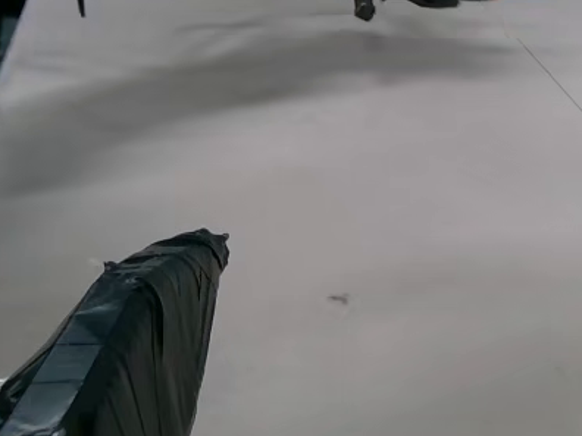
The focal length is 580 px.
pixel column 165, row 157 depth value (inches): 13.5
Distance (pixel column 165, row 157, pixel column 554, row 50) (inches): 12.8
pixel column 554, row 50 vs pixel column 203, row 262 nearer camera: pixel column 203, row 262
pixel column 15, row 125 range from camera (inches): 14.3
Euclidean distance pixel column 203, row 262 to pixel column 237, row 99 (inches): 11.9
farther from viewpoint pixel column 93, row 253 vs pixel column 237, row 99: pixel column 237, row 99
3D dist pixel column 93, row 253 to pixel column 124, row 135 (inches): 3.7
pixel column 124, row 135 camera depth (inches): 14.0
